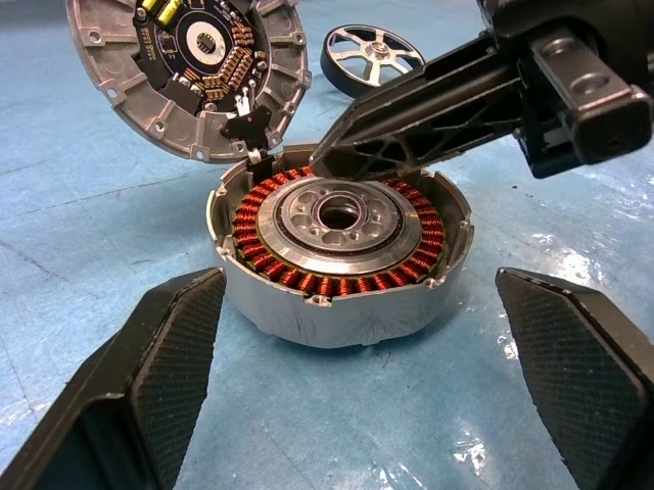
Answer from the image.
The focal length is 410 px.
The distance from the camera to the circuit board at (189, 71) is 155 mm.
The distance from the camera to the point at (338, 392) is 127 mm.
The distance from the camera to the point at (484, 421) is 122 mm.
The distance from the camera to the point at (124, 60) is 136 mm.
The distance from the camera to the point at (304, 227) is 143 mm.
